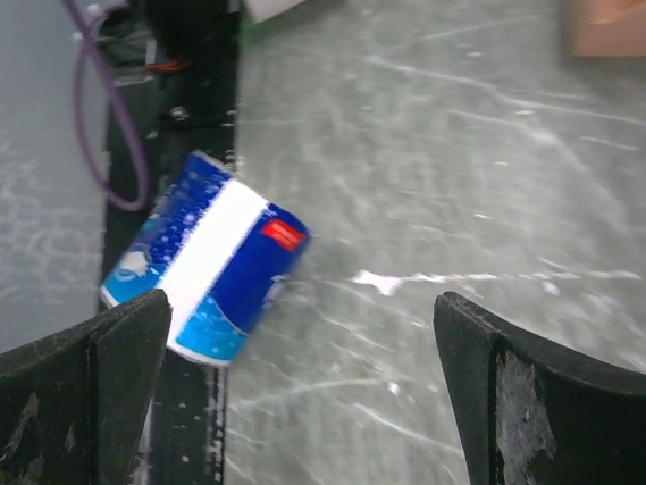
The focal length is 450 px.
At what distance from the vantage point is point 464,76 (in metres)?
0.38

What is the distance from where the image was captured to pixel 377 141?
1.252ft

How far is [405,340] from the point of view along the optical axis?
348 mm

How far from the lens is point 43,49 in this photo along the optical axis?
0.45 m

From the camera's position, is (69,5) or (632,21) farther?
(69,5)

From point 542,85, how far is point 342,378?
11.45 inches

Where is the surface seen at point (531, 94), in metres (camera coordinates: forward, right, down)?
(0.370, 0.174, -0.123)

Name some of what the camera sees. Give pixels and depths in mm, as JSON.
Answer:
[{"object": "wrapped roll", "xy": [204, 259], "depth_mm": 271}]

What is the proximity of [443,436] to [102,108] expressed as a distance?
0.42 meters

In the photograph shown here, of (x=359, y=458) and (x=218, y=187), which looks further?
(x=359, y=458)

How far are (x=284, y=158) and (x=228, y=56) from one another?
0.386 ft

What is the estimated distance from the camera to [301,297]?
366 mm

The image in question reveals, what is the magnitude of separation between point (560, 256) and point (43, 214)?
0.45 m

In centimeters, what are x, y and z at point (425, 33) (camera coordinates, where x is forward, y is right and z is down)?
(39.4, 9.0, -18.5)

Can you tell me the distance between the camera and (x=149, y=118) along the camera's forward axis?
41.3cm

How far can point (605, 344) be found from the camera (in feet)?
1.07

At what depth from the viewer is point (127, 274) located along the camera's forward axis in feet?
0.91
